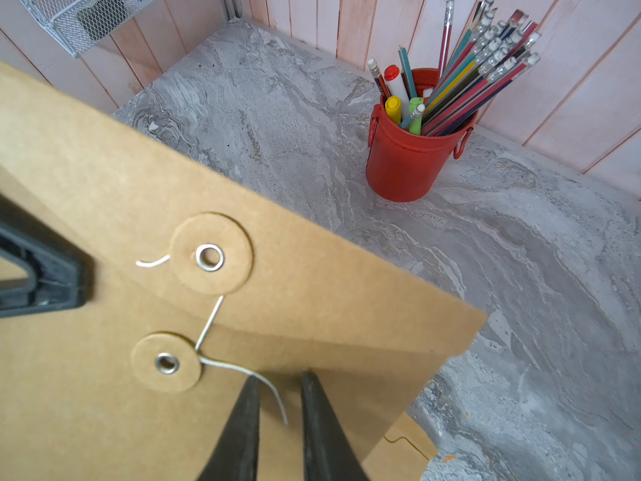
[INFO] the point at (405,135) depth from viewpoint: 11.3 in
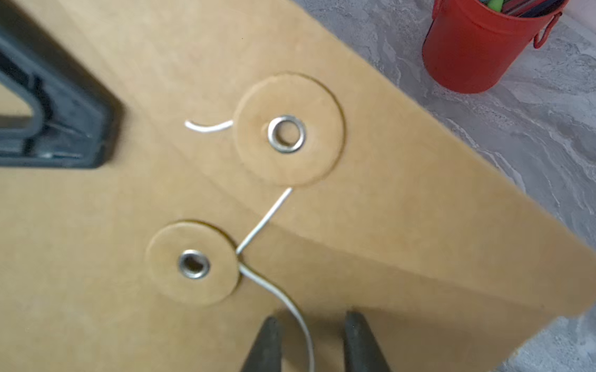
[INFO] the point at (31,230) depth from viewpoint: 4.0 in
